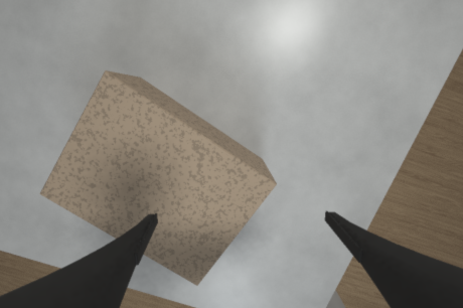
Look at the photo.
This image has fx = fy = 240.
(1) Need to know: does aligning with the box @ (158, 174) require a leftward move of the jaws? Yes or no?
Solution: yes
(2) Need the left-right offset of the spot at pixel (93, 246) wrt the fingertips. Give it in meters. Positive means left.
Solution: 0.146
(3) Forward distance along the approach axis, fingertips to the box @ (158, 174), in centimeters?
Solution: 5.0
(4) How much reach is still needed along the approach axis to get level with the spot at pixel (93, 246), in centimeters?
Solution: 11.6
